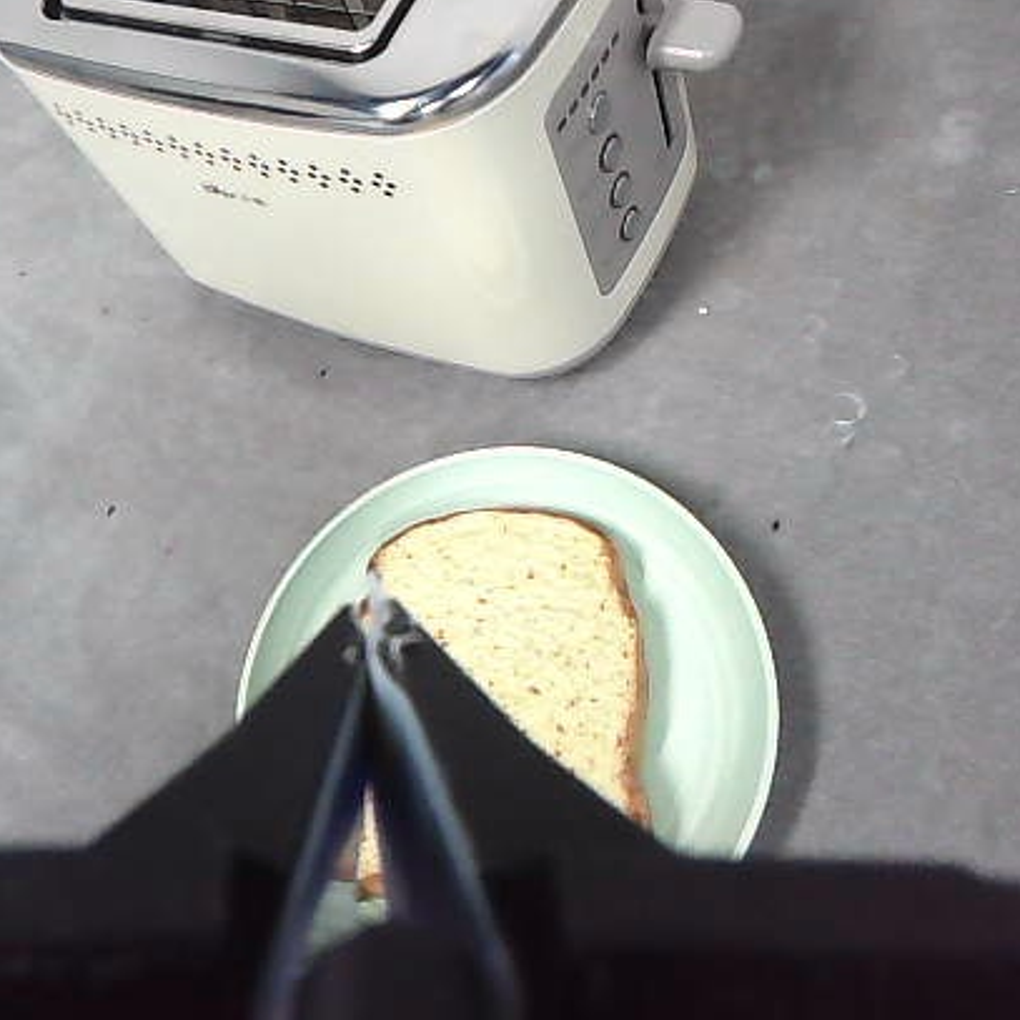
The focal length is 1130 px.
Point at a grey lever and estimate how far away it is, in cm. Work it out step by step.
Position in the image: (695, 36)
Opposite edges: (656, 31), (738, 37)
Size in pixels = √((738 − 656)² + (37 − 31)²) = 82 px
Physical size ≈ 2.8 cm
Distance from the camera = focal length × physical size / size in pixels = 1130 × 2.8 / 82 = 38.6 cm
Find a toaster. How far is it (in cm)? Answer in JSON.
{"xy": [407, 136], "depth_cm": 35.8}
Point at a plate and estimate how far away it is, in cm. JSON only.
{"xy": [712, 675], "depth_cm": 40.6}
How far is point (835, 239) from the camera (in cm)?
48.0
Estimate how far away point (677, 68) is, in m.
0.40
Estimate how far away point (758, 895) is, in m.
0.06
